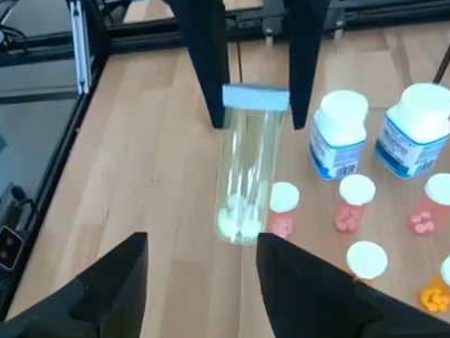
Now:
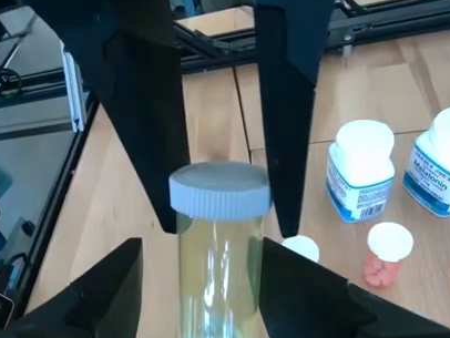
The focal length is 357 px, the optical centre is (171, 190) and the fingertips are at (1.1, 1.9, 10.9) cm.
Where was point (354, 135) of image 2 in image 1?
[336, 101]
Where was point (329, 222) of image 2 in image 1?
[310, 179]
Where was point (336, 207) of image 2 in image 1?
[316, 167]
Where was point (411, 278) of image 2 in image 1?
[372, 223]
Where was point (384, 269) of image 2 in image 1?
[351, 217]
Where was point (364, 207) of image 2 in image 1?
[339, 166]
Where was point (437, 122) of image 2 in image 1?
[404, 95]
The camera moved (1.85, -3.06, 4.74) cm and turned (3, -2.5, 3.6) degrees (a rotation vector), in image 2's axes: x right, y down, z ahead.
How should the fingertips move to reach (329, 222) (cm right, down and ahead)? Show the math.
In image 1: (310, 179)
Lens distortion: small
Corrected for the turn = (310, 179) rotated by (-3, 2.5, -3.6) degrees = (328, 188)
Disparity in y = 188 - 222 = -34 px
Pixels from centre = 188 - 190 = -2 px
Depth = (focal length * move down - pixels from centre * move ahead) / disparity = (357 * (-3.06) - (-2) * 4.74) / (-34) = (-1092.42 - (-9.48)) / (-34) = -1082.94 / (-34) = 31.9 cm
Right of the camera = (x - centre x) * depth / focal length = (329 - 171) * 31.9 / 357 = 14.1 cm
Down from the camera = (y - centre y) * depth / focal length = (222 - 190) * 31.9 / 357 = 2.9 cm
From the fingertips = (right, down, depth) - fingertips = (14.1, 2.9, 31.9) - (1.1, 1.9, 10.9) = (13.0, 1.0, 21.0) cm
Is that point where the fingertips would close? no
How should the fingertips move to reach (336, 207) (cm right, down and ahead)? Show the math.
In image 1: (316, 167)
Lens distortion: small
Corrected for the turn = (316, 167) rotated by (-3, 2.5, -3.6) degrees = (333, 176)
Disparity in y = 176 - 207 = -31 px
Pixels from centre = 176 - 190 = -14 px
Depth = (focal length * move down - pixels from centre * move ahead) / disparity = (357 * (-3.06) - (-14) * 4.74) / (-31) = (-1092.42 - (-66.36)) / (-31) = -1026.06 / (-31) = 33.1 cm
Right of the camera = (x - centre x) * depth / focal length = (336 - 171) * 33.1 / 357 = 15.3 cm
Down from the camera = (y - centre y) * depth / focal length = (207 - 190) * 33.1 / 357 = 1.6 cm
From the fingertips = (right, down, depth) - fingertips = (15.3, 1.6, 33.1) - (1.1, 1.9, 10.9) = (14.2, -0.3, 22.2) cm
Is that point where the fingertips would close? no
